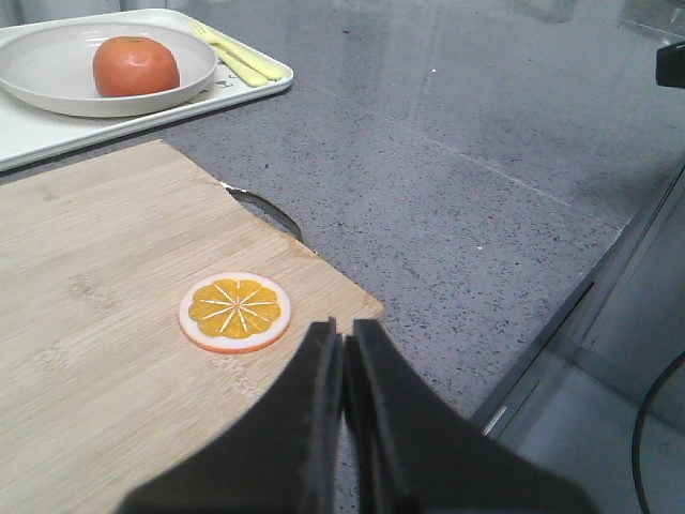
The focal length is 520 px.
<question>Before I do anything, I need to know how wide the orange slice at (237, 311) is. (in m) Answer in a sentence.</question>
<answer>A gripper closing on the orange slice at (237, 311) needs an opening of about 0.058 m.</answer>
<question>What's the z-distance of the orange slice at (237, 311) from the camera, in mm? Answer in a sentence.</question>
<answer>The orange slice at (237, 311) has a depth from the camera of 280 mm.</answer>
